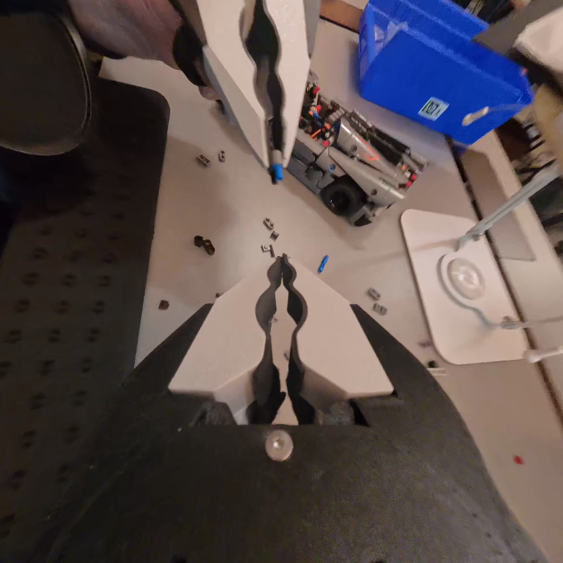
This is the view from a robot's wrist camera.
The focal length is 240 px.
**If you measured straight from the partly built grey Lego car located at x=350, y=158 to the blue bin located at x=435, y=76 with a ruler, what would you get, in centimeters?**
27.3 cm

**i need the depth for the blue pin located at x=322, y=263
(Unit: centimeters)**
28.2 cm

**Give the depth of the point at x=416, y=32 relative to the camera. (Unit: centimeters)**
48.1 cm

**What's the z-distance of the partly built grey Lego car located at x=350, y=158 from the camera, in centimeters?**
28.4 cm

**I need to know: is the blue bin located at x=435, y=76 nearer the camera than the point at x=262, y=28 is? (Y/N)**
N

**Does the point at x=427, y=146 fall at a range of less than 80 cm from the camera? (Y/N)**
Y

